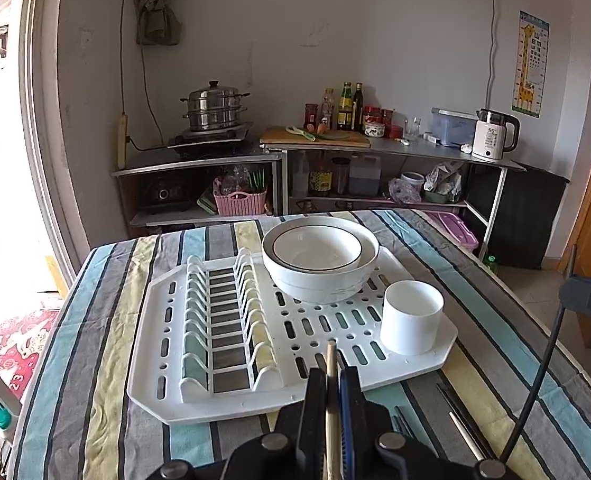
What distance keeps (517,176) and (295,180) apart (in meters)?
1.258

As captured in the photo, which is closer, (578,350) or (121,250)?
(121,250)

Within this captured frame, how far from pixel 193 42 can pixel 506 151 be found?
1619 millimetres

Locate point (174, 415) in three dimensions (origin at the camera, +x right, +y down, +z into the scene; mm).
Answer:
(-124, 164, 268)

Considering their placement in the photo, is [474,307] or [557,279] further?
[557,279]

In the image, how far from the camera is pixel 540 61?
134.1cm

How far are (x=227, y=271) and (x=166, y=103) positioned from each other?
1440 mm

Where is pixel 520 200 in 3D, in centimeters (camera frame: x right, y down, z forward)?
(131.0, -28.8, 158.9)

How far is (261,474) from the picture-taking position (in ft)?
0.200

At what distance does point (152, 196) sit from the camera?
1.423 m

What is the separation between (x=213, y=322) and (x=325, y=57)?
59.82 inches

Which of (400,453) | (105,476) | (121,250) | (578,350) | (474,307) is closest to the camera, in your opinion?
(400,453)

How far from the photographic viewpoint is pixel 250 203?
4.428ft

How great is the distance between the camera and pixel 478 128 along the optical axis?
1245 millimetres

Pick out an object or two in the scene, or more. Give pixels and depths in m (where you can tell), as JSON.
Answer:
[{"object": "white plastic dish rack", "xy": [209, 408], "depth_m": 0.281}, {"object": "thin pale wooden chopstick", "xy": [333, 458]}, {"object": "striped tablecloth", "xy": [98, 405], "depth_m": 0.286}, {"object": "round white cup", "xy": [411, 318], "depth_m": 0.314}]

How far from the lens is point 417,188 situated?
163.2 centimetres

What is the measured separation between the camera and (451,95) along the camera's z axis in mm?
1521

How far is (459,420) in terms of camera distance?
0.263 m
